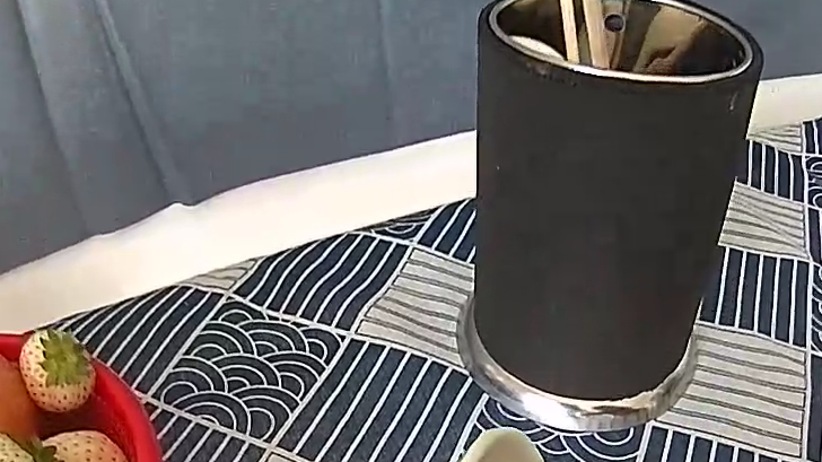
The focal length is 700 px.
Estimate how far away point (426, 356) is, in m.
0.332
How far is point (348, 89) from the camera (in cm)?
41.6
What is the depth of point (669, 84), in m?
0.197
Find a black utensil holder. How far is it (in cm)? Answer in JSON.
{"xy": [611, 232], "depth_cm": 23.7}
